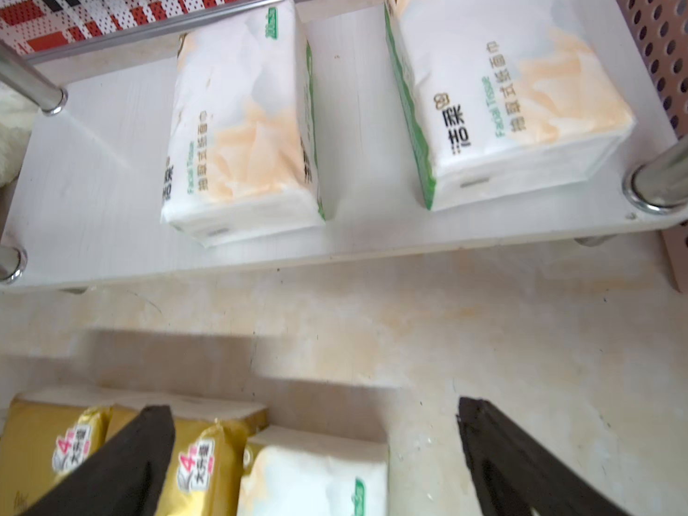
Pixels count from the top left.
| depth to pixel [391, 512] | 8.8 in |
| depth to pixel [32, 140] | 10.8 in |
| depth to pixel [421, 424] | 9.3 in |
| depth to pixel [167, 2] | 16.4 in |
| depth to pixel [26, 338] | 11.5 in |
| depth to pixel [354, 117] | 9.2 in |
